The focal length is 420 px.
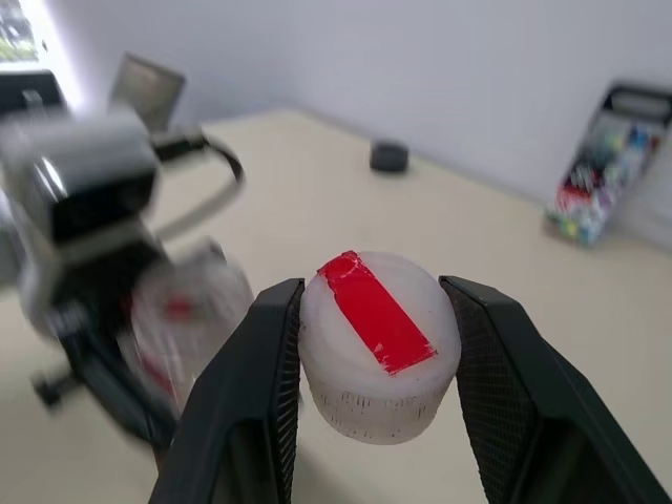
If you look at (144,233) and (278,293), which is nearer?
(278,293)

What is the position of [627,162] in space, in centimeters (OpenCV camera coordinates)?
(37.2, -11.5, 51.3)

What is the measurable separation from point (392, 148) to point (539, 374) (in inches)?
26.04

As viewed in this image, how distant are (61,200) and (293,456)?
0.395 feet

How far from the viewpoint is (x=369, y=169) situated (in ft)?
2.27

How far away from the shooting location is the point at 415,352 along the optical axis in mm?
78

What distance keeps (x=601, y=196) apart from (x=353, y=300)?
1.835 feet

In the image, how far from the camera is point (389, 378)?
0.248 feet

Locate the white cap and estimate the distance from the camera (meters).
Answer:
(378,348), 0.078 meters

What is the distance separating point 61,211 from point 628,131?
61.8cm

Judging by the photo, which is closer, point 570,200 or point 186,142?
point 186,142

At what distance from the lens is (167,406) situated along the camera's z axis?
0.15 metres

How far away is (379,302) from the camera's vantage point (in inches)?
3.30

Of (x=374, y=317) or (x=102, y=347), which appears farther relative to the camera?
(x=102, y=347)

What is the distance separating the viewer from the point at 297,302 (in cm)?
8.6

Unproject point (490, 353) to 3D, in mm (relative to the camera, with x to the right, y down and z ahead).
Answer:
(28, 17, 71)

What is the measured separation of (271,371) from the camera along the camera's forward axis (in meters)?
0.06

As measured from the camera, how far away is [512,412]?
0.06m
